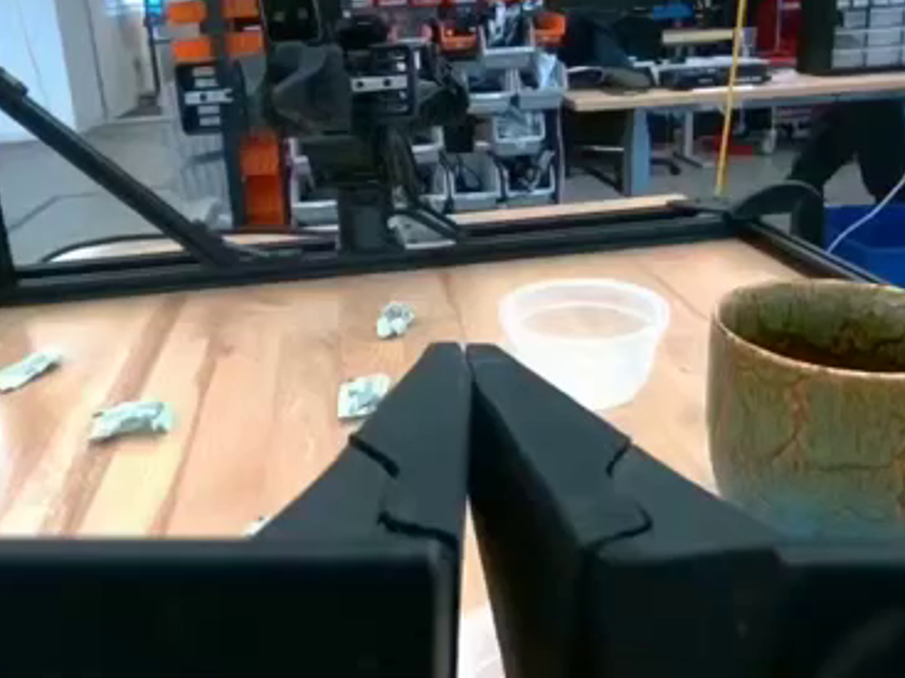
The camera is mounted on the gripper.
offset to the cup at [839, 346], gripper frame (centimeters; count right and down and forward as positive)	19.7, 11.6, 22.6
